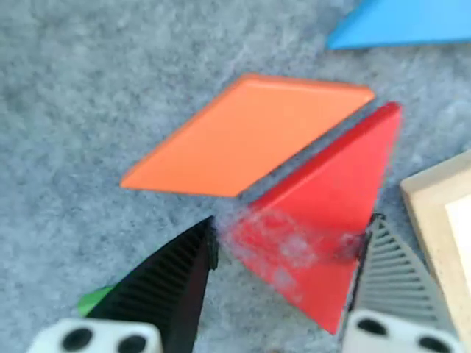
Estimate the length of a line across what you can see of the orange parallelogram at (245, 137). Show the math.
Physical span ≈ 2.5 cm
Edges: (217, 97), (270, 172)
Apparent span = √((270 - 217)² + (172 - 97)²) = 92 px
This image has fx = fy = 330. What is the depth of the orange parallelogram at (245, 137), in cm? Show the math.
Depth = focal length · physical span / apparent span = 330 · 2.5 / 92 = 9.0 cm
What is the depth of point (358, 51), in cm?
8.9
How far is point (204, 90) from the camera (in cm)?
9.3
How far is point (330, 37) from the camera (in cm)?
8.2
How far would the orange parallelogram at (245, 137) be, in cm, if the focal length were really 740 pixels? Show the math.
Depth = focal length · physical span / apparent span = 740 · 2.5 / 92 = 20.1 cm
